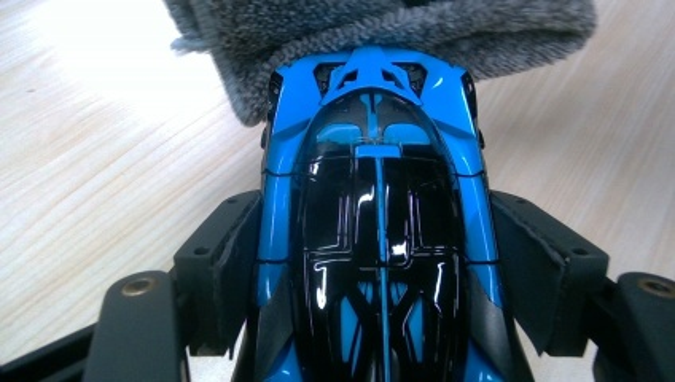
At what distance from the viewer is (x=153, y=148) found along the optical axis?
21.2 cm

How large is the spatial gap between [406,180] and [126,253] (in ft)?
0.530

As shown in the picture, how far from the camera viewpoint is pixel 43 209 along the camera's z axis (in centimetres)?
19.0

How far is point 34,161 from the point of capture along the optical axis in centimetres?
20.6

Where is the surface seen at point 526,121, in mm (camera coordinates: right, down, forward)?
(123, -45, 224)

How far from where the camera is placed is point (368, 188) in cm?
7.8

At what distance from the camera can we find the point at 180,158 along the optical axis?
8.19 inches

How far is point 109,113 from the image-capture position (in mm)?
226

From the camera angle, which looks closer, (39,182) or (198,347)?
(198,347)

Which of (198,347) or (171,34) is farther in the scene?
(171,34)

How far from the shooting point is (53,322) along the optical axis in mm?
159

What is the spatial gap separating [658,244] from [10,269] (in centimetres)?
33.3

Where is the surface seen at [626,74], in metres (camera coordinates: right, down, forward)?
(0.209, -0.085, 0.248)

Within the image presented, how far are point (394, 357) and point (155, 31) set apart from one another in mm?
304

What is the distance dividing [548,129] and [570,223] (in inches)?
2.66

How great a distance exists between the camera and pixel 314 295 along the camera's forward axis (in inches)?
2.78

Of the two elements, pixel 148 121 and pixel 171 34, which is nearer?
pixel 148 121

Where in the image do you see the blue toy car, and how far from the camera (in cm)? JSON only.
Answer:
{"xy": [374, 231], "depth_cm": 7.4}
